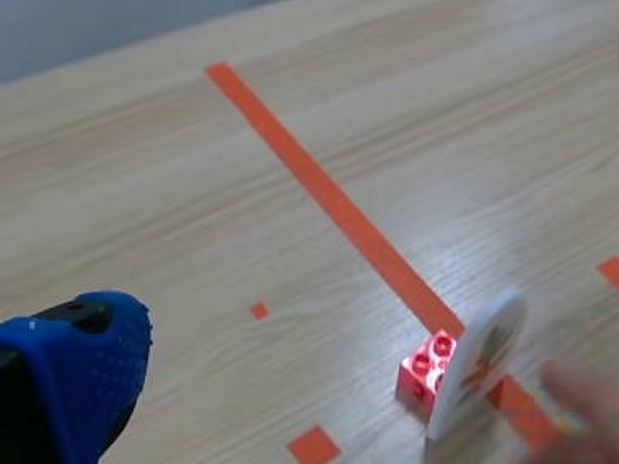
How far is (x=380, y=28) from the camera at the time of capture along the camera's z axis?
0.561m

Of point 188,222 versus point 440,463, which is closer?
point 440,463

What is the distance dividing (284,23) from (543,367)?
1.226 feet

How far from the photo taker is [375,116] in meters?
0.481

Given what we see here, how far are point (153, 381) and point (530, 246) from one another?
236mm

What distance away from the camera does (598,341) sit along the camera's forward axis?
343 mm

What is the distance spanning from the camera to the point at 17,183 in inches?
17.32

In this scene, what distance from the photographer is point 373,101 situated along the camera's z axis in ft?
1.617

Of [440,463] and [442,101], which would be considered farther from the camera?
[442,101]

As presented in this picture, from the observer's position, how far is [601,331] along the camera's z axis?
347mm

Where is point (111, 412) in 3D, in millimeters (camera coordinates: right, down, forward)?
(-32, 29, 104)

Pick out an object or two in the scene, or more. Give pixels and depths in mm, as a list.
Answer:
- red brick (429, 367): 317 mm

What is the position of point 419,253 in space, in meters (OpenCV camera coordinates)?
(0.068, 0.013, 0.390)

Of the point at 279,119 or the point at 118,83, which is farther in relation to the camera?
the point at 118,83

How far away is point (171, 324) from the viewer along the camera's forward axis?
35.9cm

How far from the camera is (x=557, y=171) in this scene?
0.437 metres

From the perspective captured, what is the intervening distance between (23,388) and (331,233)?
321 mm

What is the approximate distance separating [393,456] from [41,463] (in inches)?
9.43
